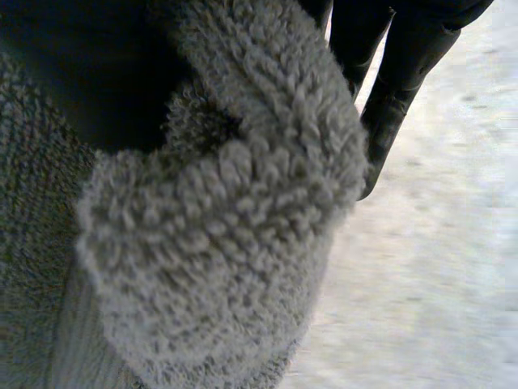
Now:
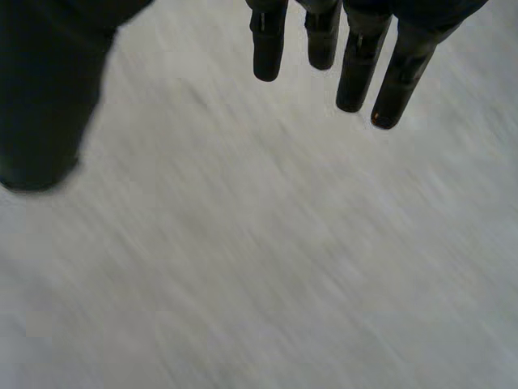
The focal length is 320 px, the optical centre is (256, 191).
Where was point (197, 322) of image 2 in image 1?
out of view
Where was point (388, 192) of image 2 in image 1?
out of view
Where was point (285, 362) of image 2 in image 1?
out of view
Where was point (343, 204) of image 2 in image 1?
[505, 234]
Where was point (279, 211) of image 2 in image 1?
[427, 251]
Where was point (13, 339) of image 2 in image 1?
out of view
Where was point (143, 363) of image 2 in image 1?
out of view
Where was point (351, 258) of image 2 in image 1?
out of view
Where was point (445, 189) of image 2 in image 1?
out of view
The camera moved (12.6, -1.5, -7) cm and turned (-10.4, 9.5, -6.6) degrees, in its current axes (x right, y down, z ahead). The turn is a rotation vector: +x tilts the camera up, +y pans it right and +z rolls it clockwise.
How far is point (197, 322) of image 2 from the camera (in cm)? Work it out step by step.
Match in image 1: out of view, so can't triangulate
Depth by eye ~ 53.6 cm
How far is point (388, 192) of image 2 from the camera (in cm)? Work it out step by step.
Match in image 1: out of view, so can't triangulate
Depth by eye ~ 65.7 cm
